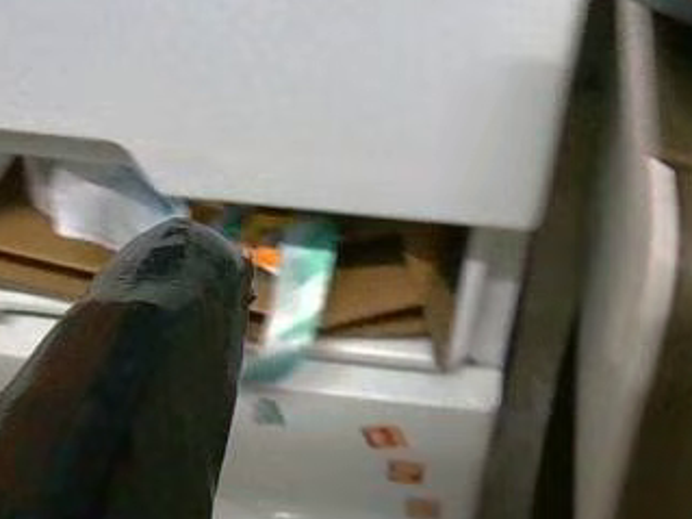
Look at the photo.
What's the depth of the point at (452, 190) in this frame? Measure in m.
0.326 m
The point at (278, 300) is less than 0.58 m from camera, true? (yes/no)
Yes
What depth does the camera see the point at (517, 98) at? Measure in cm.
29.3 cm
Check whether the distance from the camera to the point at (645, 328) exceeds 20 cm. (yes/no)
No
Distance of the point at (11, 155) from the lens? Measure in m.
0.385 m
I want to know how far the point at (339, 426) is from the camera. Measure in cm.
46.6 cm
